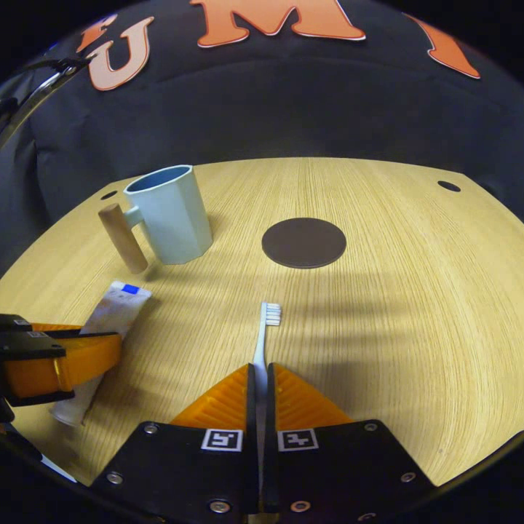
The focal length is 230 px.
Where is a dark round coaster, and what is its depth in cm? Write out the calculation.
Position in the image: (302, 242)
Endpoints: (262, 243), (346, 243)
Size in pixels = 346 - 262 = 84 px
Physical size ≈ 8.8 cm
Depth = focal length · physical size / size in pixels = 230 · 8.8 / 84 = 24.1 cm
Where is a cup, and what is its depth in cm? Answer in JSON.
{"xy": [163, 193], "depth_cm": 17.5}
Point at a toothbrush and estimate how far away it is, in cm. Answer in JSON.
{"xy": [270, 308], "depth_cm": 17.9}
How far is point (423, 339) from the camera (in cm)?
13.6
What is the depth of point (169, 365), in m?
0.149
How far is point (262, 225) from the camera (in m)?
0.272
